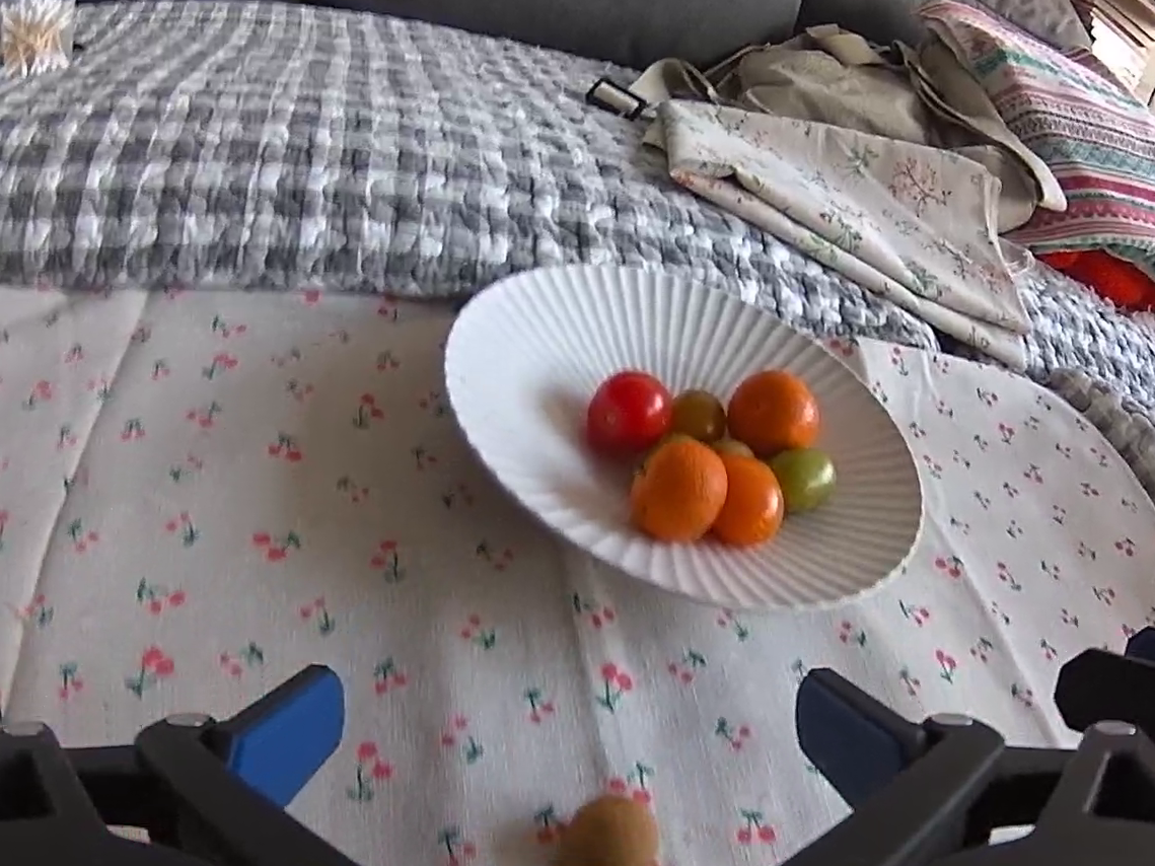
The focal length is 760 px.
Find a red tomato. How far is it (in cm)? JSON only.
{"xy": [628, 418], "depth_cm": 31.2}
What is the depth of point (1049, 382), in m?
0.503
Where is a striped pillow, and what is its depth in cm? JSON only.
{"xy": [1140, 203], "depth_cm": 54.9}
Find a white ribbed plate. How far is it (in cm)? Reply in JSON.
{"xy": [537, 340], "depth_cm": 34.1}
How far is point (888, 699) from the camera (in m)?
0.274
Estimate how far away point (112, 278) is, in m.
0.324
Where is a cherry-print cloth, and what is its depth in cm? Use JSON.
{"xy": [98, 518], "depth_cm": 24.2}
